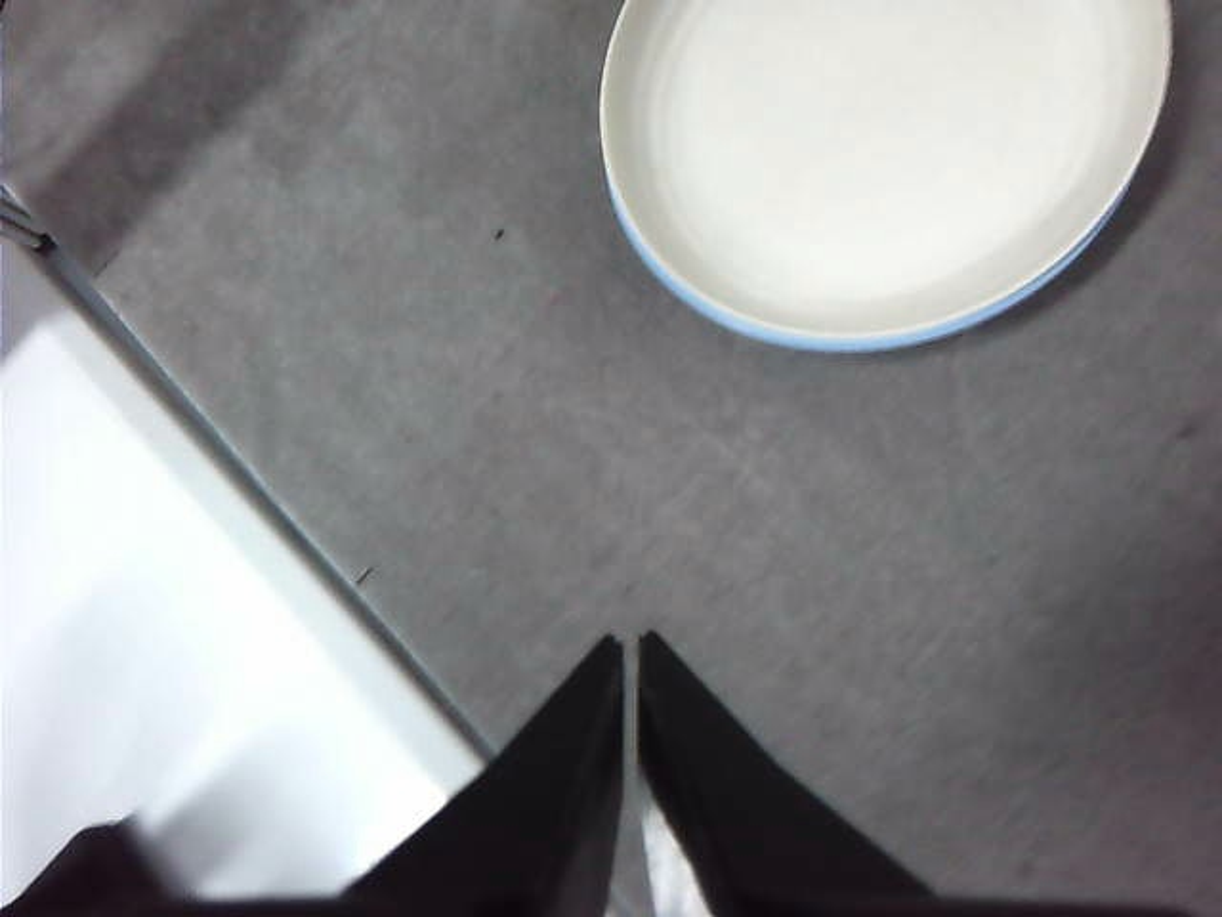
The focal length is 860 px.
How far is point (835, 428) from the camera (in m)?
0.325
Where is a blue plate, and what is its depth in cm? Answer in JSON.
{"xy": [841, 339], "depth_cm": 30.8}
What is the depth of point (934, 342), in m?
0.323
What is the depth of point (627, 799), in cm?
31.3
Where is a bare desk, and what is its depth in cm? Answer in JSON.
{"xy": [575, 440], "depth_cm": 35.0}
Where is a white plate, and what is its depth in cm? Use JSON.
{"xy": [888, 155], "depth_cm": 33.7}
